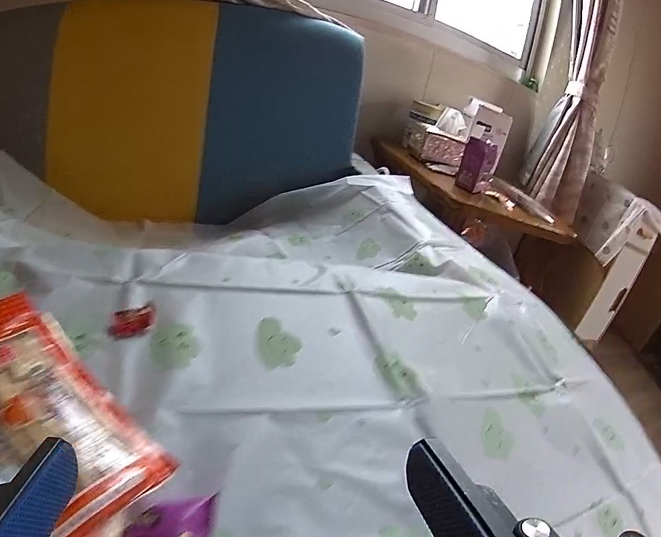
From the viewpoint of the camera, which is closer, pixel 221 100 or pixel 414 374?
pixel 414 374

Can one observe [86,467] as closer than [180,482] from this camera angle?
Yes

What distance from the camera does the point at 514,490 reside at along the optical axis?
0.312 metres

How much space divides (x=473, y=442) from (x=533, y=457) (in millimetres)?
77

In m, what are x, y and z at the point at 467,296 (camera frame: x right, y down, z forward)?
(0.201, 0.036, 0.581)

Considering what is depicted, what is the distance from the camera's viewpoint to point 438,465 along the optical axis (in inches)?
3.58

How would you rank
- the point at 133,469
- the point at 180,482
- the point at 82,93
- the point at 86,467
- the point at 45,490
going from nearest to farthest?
the point at 45,490
the point at 86,467
the point at 133,469
the point at 180,482
the point at 82,93

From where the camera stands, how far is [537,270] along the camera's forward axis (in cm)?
154.5

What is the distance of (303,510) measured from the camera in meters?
0.250

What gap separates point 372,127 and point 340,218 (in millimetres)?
577

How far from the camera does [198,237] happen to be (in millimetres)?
890

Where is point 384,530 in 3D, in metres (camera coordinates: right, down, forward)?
(0.047, 0.182, 0.252)

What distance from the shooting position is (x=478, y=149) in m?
0.997

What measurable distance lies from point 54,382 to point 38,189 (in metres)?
0.719

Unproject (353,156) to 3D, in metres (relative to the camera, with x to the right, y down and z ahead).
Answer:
(0.071, -0.309, 1.125)

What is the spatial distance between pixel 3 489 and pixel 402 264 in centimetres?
67.9

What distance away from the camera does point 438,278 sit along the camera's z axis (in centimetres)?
61.4

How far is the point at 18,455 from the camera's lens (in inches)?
6.55

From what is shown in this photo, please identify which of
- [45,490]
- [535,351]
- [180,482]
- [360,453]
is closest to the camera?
[45,490]

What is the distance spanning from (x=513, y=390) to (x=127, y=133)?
0.898 meters

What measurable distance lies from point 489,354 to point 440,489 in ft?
1.422

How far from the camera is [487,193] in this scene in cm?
109.9
